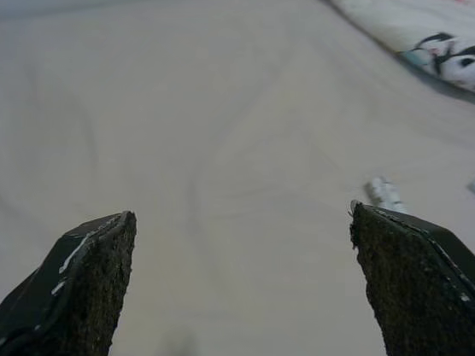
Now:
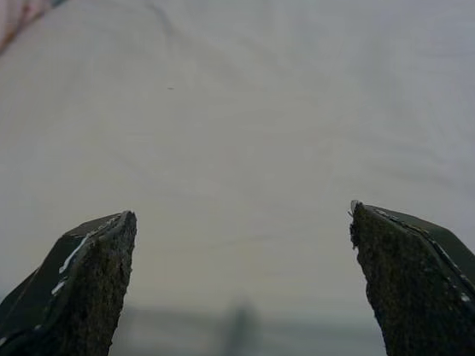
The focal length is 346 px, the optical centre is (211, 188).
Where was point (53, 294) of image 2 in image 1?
on the gripper
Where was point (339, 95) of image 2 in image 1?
[164, 263]
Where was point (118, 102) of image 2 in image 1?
out of view
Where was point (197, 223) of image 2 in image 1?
out of view
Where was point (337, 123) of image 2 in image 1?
[164, 299]
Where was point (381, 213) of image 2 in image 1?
on the gripper
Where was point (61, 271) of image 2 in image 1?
on the gripper
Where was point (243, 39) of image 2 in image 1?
[78, 202]
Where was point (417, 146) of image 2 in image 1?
[223, 310]
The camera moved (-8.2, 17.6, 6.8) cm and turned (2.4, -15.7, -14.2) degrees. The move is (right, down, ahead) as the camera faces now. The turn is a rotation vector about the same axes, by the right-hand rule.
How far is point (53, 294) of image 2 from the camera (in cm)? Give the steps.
In image 1: it moves with the camera, so can't triangulate
Depth ≈ 6.2 cm
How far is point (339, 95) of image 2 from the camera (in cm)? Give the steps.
In image 1: (164, 263)
Lens distortion: small
Corrected for the turn = (164, 263) rotated by (-2.4, 15.7, 14.2) degrees = (240, 276)
Parallax in y = 276 − 95 = 181 px
Pixels from centre = 276 − 188 = 88 px
Depth = (focal length × move down − pixels from centre × move ahead) ÷ parallax = (346 × 17.6 − 88 × 6.8) ÷ 181 = (6089.6 − 598.4) ÷ 181 = 5491.2 ÷ 181 = 30.3 cm
